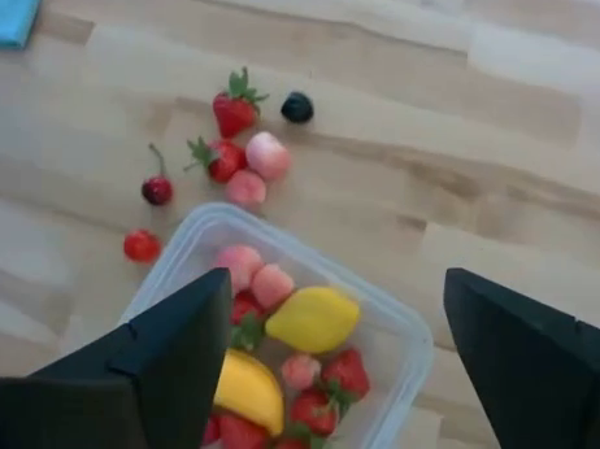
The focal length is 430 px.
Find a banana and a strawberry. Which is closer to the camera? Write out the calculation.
Banana: pixel (250, 395), depth ≈ 27.1 cm
Strawberry: pixel (235, 100), depth ≈ 31.7 cm
Depths: 27.1 < 31.7
Answer: banana
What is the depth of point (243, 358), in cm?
28.3
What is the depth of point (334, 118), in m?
0.340
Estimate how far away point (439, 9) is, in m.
0.355
